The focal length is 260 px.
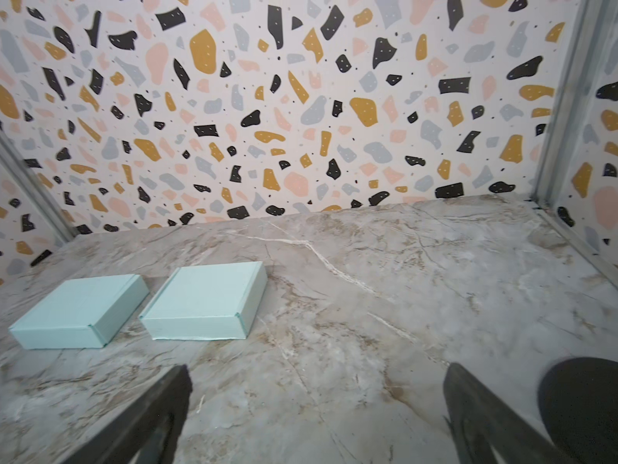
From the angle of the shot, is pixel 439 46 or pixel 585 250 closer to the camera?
pixel 585 250

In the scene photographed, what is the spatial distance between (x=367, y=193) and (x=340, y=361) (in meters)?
0.37

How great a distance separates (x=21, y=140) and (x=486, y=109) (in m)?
1.04

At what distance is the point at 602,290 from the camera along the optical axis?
0.993 ft

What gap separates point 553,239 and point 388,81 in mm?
361

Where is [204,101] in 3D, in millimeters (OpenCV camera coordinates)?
(-215, -253, 543)

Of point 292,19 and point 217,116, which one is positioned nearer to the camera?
point 292,19

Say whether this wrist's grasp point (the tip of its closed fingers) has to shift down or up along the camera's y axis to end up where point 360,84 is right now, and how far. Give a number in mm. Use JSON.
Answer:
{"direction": "up", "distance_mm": 306}

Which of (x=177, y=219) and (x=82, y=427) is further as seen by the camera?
(x=177, y=219)

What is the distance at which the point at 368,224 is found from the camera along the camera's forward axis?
51.3cm

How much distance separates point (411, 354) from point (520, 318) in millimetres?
136

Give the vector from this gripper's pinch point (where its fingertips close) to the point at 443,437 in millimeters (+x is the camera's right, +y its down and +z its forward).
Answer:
(117, 120, 132)

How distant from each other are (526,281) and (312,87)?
455mm

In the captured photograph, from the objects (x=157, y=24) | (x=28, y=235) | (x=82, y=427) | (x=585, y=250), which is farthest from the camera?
(x=28, y=235)

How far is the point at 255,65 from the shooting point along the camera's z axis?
494 millimetres

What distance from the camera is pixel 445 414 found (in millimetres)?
240

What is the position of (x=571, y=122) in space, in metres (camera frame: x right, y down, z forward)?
(0.447, -0.173, 0.425)

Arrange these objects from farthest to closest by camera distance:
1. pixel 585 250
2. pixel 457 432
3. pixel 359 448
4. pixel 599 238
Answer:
pixel 599 238, pixel 585 250, pixel 359 448, pixel 457 432

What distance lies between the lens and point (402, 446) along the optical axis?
228 mm

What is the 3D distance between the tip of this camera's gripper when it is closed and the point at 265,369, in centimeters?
24.9

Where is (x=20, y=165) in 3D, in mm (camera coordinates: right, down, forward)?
(-725, -158, 677)

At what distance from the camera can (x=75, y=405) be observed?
0.33m

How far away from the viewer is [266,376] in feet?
1.01

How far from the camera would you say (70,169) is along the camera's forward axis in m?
0.68

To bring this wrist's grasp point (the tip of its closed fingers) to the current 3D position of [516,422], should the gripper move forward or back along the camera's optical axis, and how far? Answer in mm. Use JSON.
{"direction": "back", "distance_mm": 30}

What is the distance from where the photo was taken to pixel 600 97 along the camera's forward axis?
0.38 m

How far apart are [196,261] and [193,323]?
0.647ft
